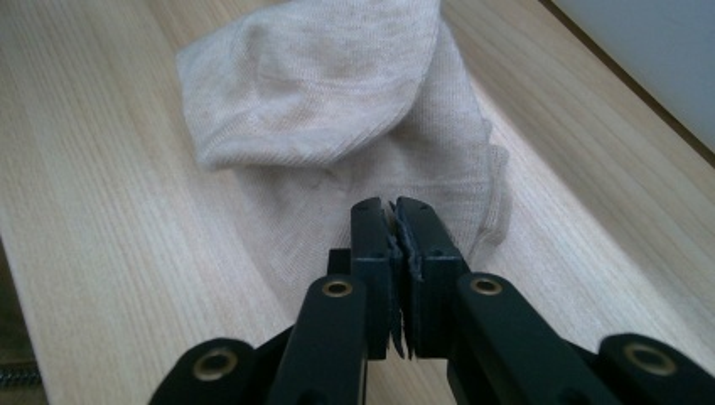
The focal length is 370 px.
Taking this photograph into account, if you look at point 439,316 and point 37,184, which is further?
point 37,184

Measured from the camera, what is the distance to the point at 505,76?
0.139 m

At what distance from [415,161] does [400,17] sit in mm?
33

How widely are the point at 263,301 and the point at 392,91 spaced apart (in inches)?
3.00

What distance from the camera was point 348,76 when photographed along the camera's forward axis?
0.281 feet

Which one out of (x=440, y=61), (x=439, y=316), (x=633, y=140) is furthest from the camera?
(x=633, y=140)

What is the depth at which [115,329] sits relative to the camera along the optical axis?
0.383ft

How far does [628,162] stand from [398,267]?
0.349ft

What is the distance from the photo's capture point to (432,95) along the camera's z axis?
0.085 metres

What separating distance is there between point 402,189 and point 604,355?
55mm

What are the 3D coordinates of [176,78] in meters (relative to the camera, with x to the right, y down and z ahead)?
(-0.072, -0.049, 0.145)

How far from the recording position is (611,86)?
0.135m

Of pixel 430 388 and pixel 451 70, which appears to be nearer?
pixel 451 70

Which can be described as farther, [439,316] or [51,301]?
[51,301]

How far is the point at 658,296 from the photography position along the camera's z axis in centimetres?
11.2

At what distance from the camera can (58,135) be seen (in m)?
0.140

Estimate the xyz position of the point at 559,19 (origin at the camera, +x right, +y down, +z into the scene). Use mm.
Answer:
(80, -73, 145)

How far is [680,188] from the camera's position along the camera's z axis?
0.401ft

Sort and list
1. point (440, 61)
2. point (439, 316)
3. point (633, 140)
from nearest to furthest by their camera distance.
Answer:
point (439, 316) → point (440, 61) → point (633, 140)

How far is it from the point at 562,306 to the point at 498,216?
34 millimetres

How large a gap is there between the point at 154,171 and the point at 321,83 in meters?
0.082

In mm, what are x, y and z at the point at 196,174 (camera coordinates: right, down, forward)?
(-58, -10, 132)

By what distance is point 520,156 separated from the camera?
12.9cm
